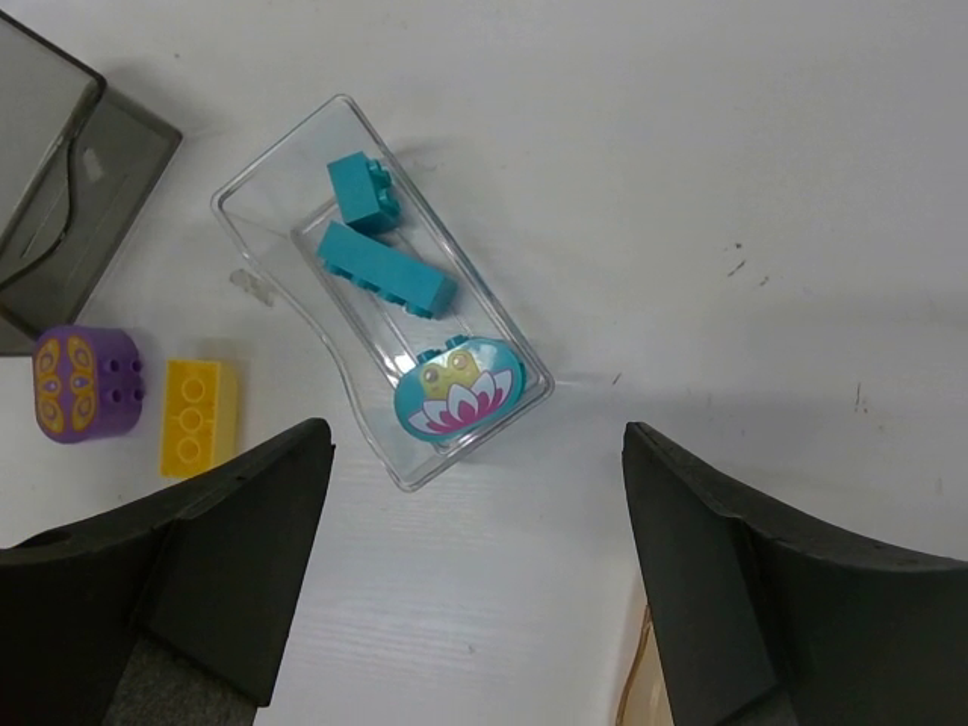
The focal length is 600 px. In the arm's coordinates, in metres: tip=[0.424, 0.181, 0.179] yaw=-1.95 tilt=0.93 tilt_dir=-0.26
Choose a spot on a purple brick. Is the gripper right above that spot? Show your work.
Purple brick: pixel (88, 386)
Where the gripper would land: (537, 410)
Error right in the picture ~ -0.232 m
Error up in the picture ~ 0.010 m
Picture right, in the arm's axes = (cos(yaw), sin(yaw)) = (cos(-1.95), sin(-1.95)) = (-0.370, -0.929)
Picture up, in the arm's axes = (-sin(yaw), cos(yaw)) = (0.929, -0.370)
Move = error right * picture right + error up * picture up = -0.232 * (-0.370, -0.929) + 0.010 * (0.929, -0.370) = (0.095, 0.212) m
New position = tip + move = (0.424, 0.181) + (0.095, 0.212) = (0.519, 0.393) m
Distance to move = sqrt(0.095**2 + 0.212**2) = 0.232 m
Lined up (within 0.02 m)? 0.232 >= 0.02, so no
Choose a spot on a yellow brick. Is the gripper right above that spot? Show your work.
Yellow brick: pixel (200, 386)
Where the gripper would land: (537, 410)
Error right in the picture ~ -0.175 m
Error up in the picture ~ 0.011 m
Picture right, in the arm's axes = (cos(yaw), sin(yaw)) = (cos(-1.95), sin(-1.95)) = (-0.370, -0.929)
Picture up, in the arm's axes = (-sin(yaw), cos(yaw)) = (0.929, -0.370)
Move = error right * picture right + error up * picture up = -0.175 * (-0.370, -0.929) + 0.011 * (0.929, -0.370) = (0.075, 0.159) m
New position = tip + move = (0.424, 0.181) + (0.075, 0.159) = (0.499, 0.340) m
Distance to move = sqrt(0.075**2 + 0.159**2) = 0.176 m
Lined up (within 0.02 m)? 0.176 >= 0.02, so no
